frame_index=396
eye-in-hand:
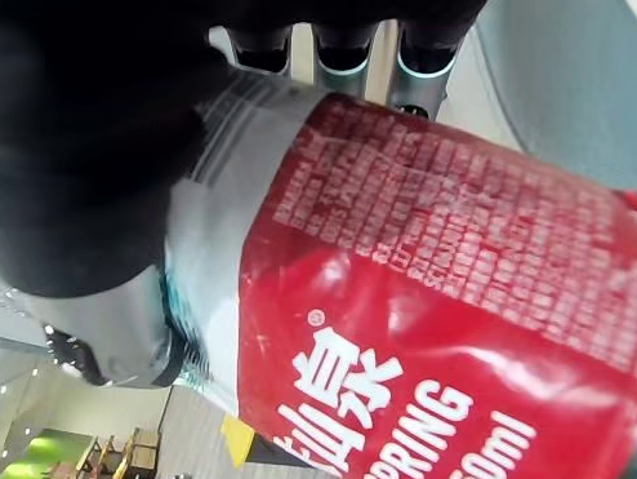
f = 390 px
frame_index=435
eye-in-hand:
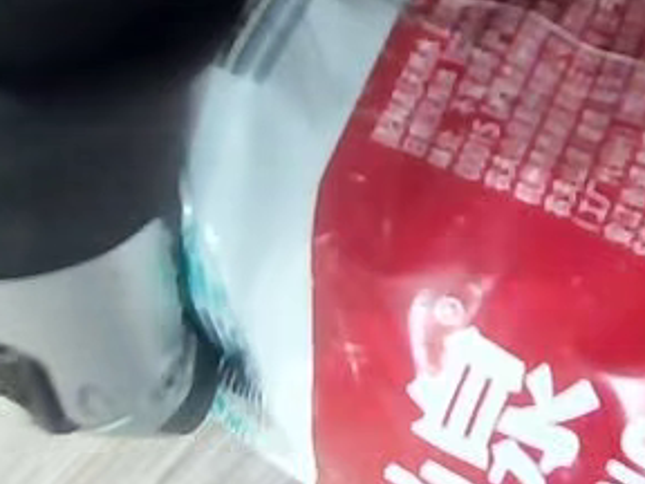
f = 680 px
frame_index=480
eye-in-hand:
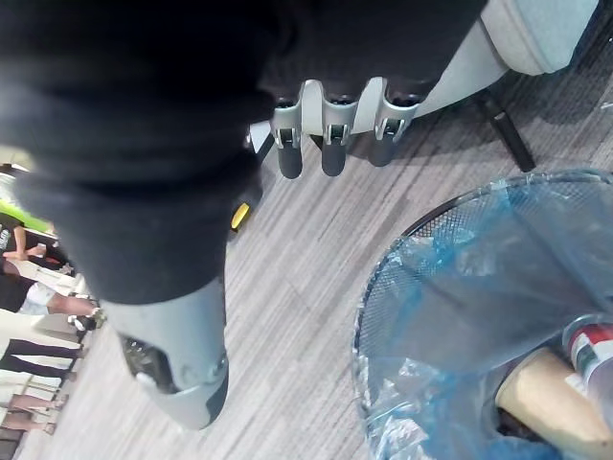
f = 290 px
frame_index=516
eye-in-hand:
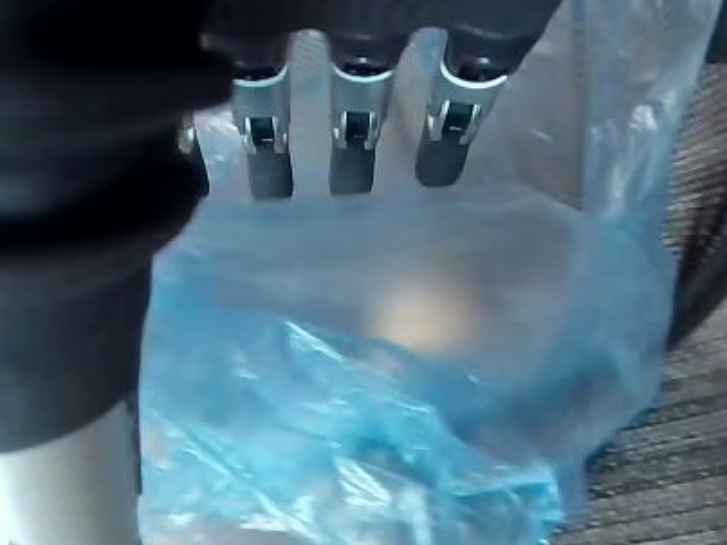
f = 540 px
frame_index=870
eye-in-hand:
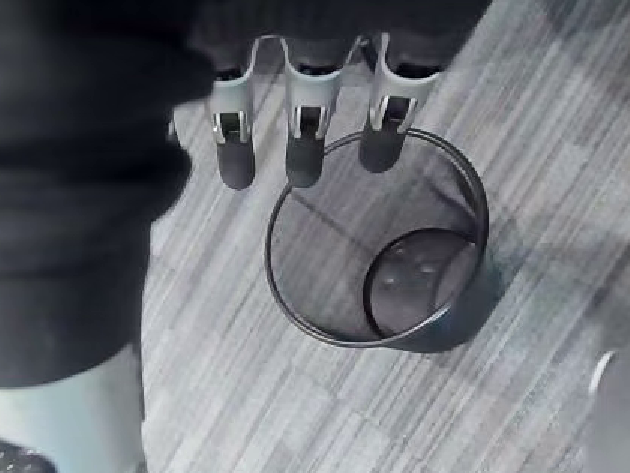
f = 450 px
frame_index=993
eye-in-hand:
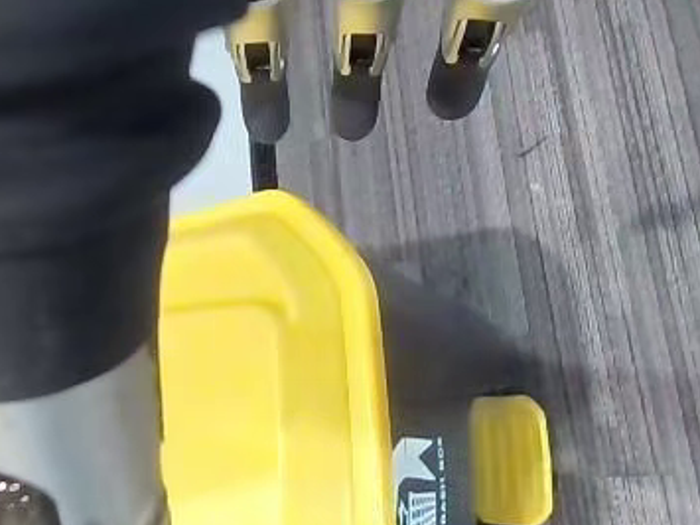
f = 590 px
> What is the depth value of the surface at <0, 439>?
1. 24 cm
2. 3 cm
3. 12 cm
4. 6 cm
4
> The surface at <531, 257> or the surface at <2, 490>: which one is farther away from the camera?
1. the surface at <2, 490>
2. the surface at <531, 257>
2
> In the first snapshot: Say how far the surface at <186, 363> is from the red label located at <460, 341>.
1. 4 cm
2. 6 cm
2
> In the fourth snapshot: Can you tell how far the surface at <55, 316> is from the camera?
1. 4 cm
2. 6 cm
2
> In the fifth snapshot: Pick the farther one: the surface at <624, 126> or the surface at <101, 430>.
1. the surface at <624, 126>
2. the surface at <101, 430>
1
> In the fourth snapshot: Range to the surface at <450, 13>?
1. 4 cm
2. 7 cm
2
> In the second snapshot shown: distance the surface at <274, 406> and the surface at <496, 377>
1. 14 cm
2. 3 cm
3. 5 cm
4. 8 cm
2
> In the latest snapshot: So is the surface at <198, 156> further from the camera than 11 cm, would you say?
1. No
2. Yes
1
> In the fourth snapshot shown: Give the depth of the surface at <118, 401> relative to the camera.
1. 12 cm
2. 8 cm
2
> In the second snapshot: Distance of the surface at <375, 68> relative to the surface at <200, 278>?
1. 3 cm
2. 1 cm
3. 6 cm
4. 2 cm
1
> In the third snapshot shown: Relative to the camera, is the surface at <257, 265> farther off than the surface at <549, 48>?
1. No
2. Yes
2
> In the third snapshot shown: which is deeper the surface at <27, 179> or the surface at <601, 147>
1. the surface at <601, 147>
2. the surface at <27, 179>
1
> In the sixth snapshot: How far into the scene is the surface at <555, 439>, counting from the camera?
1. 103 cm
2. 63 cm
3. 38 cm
2
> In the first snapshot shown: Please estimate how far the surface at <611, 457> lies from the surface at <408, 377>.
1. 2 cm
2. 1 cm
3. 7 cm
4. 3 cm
4
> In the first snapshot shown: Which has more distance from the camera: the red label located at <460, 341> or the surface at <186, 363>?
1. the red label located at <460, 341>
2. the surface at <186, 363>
2
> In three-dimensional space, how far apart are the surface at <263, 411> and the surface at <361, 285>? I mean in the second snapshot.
3 cm.
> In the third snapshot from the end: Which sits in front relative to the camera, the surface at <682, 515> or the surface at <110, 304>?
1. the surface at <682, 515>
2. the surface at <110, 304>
2
